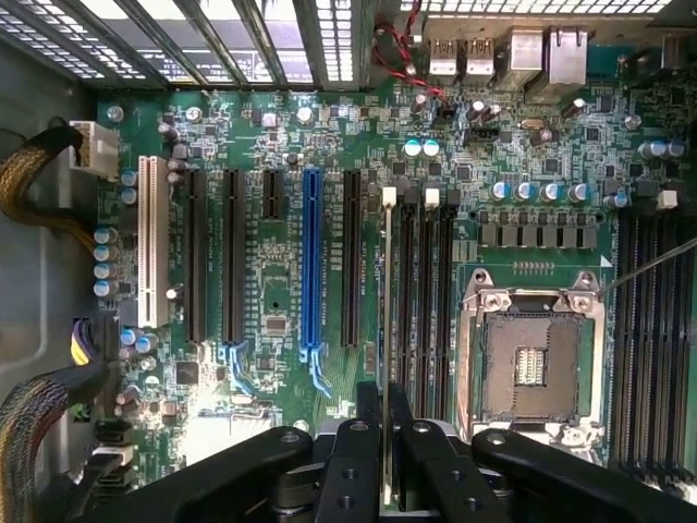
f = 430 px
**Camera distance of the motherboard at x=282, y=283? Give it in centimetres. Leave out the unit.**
23

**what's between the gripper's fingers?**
a thin, light-coloured strip

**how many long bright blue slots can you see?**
just one

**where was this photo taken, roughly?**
it's looking into an open metal computer case with a green circuit board inside.

